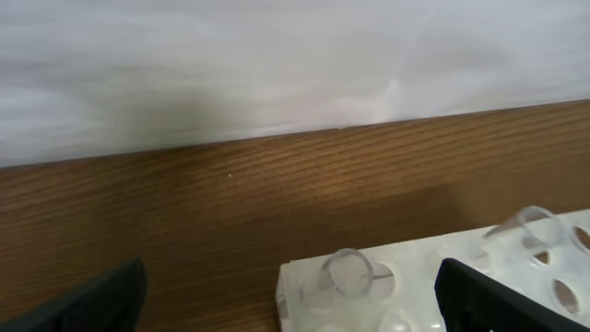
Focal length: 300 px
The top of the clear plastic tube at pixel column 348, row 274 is 9.0cm above the tabletop.
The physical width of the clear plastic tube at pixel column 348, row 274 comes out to 2.0cm.
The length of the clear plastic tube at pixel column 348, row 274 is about 3.5cm.
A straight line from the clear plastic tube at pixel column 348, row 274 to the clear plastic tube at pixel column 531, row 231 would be 10.7cm long.
